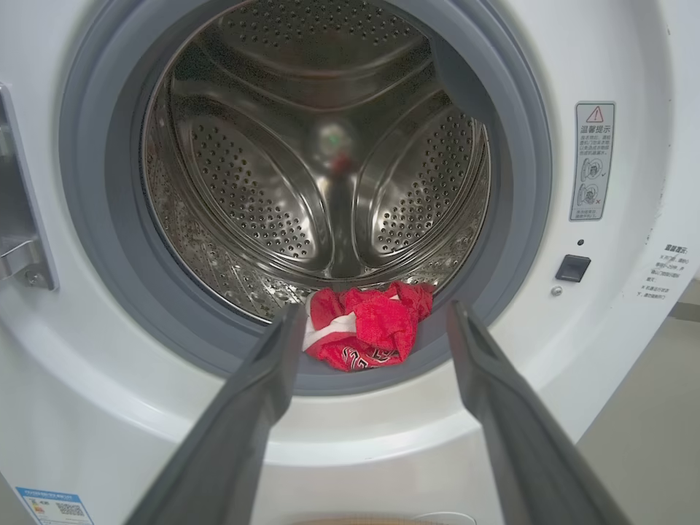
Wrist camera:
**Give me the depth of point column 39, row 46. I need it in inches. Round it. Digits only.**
8

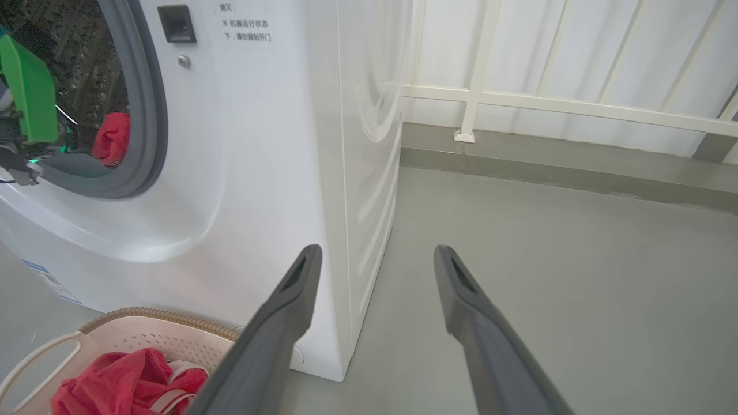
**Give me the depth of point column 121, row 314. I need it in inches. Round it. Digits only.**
15

